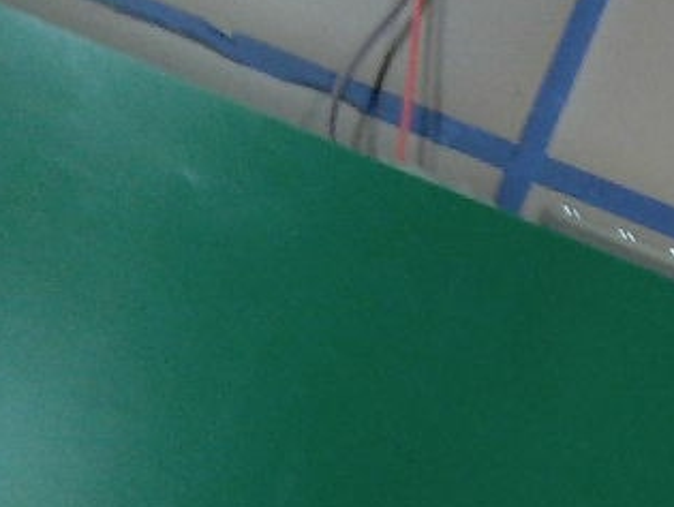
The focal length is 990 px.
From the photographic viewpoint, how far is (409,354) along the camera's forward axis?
0.799ft

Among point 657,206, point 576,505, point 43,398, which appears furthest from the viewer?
point 657,206

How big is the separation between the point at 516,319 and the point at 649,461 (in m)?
0.047

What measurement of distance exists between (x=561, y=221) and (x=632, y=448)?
0.101 m

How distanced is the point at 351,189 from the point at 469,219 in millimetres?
31

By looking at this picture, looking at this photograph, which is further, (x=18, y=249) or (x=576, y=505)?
(x=18, y=249)

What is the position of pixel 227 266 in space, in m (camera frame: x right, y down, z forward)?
(-0.027, 0.004, 0.258)

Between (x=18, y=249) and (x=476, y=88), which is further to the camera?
(x=476, y=88)

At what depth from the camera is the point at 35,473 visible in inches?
9.86

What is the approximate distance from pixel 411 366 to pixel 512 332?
2.6 cm

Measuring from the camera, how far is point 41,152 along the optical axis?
27.4 centimetres

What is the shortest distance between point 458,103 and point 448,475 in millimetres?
141

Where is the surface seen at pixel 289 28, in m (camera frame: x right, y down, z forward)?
(-0.015, -0.075, 0.348)

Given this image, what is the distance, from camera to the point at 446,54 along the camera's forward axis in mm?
335

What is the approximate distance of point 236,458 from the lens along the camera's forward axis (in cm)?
24.4

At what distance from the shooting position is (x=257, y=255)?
257 mm

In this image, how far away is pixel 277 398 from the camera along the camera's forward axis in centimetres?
24.6

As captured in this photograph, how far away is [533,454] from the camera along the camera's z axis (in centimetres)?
23.1

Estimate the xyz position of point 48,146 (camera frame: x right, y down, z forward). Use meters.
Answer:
(-0.074, -0.027, 0.275)

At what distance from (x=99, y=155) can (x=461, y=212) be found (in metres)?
0.095

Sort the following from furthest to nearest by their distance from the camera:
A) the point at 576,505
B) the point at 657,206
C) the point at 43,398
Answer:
1. the point at 657,206
2. the point at 43,398
3. the point at 576,505

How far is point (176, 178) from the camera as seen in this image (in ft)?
0.873

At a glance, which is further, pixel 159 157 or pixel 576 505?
pixel 159 157
